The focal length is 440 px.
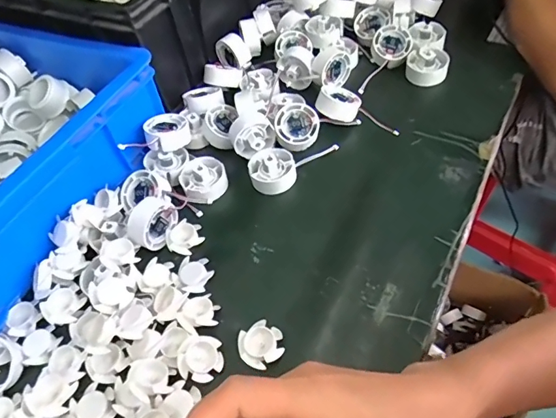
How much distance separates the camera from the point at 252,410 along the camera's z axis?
0.692ft

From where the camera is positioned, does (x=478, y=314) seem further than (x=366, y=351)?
Yes

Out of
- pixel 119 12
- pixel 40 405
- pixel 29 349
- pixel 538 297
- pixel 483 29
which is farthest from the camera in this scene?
pixel 538 297

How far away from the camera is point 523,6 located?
1.867 ft

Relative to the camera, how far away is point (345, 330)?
412 mm

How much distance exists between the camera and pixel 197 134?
0.573 m

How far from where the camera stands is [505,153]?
0.811m

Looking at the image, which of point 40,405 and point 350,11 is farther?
point 350,11

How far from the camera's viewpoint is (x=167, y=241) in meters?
0.486

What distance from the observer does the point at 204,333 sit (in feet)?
1.360

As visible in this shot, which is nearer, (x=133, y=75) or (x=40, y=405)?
(x=40, y=405)

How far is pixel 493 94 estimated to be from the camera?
1.864ft

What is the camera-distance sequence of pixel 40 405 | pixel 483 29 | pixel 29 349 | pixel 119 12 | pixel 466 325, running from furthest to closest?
pixel 466 325 → pixel 483 29 → pixel 119 12 → pixel 29 349 → pixel 40 405

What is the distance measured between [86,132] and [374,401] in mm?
393

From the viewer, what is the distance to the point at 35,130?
23.63 inches

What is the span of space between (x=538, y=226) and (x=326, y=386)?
4.347 ft

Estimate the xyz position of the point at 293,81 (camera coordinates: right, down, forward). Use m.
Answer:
(0.021, -0.176, 0.615)

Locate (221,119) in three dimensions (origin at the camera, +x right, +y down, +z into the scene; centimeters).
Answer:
(-7.2, -11.4, 56.5)

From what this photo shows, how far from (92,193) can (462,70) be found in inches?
19.33

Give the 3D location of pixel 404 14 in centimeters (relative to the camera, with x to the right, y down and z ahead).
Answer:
(17.9, -27.4, 62.7)

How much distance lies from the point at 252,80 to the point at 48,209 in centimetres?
30.7

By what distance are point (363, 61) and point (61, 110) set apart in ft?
1.389

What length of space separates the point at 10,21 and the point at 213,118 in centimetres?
32.1
